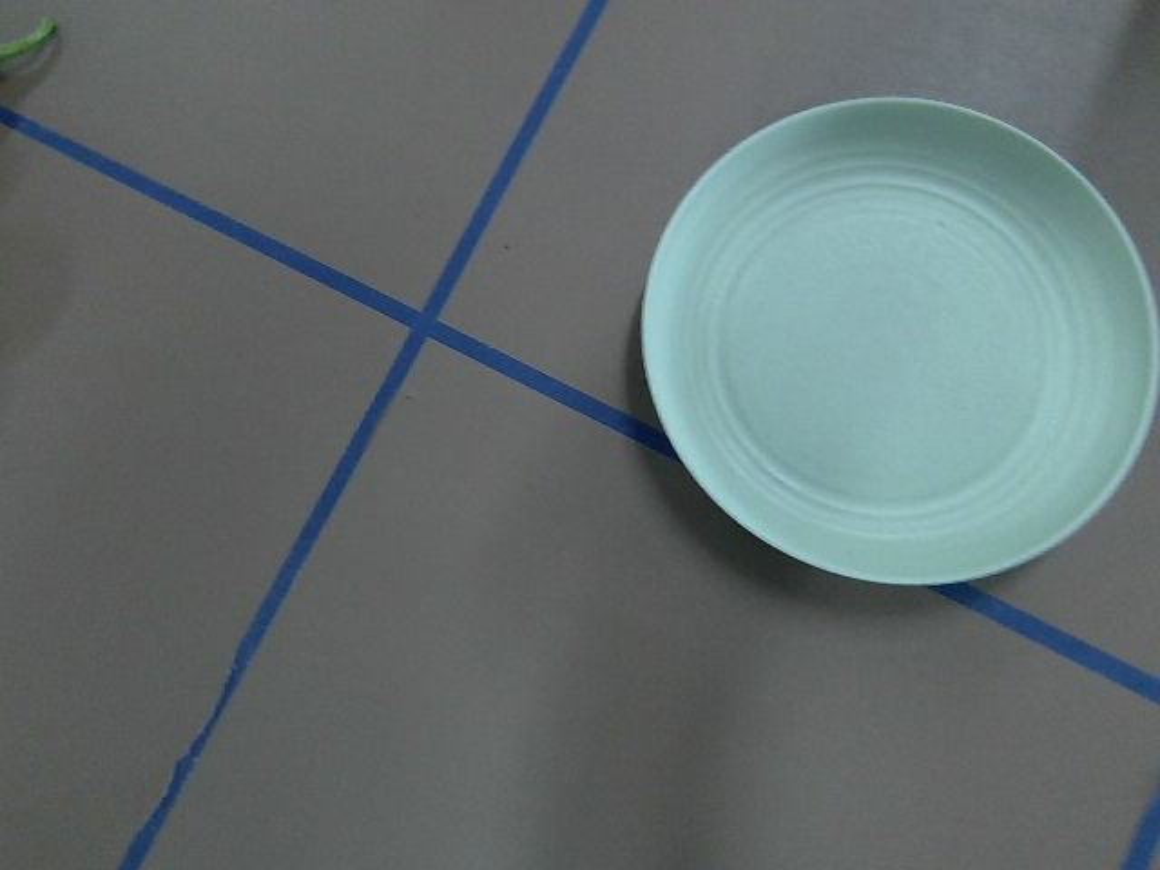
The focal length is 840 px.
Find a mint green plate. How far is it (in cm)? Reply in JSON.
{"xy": [899, 312], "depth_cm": 40.9}
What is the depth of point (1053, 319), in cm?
39.6
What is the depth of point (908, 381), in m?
0.404
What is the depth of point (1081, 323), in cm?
39.1
